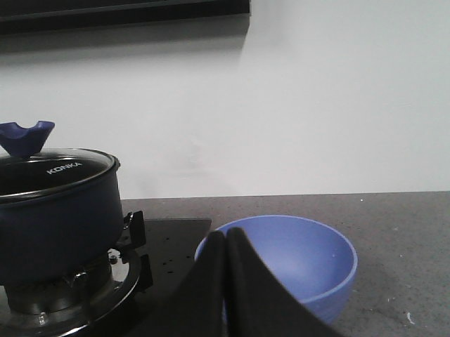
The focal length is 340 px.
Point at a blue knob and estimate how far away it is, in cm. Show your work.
Position in the image: (24, 137)
Edge pixels: (27, 128), (27, 158)
Apparent span = 158 - 128 = 30 px
Real span ≈ 3.2 cm
Distance = focal length · real span / apparent span = 340 · 3.2 / 30 = 36.3 cm
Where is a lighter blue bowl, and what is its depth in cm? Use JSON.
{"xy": [295, 256], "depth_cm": 37.9}
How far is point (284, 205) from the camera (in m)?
0.60
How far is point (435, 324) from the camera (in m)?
0.32
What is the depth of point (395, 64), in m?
0.56
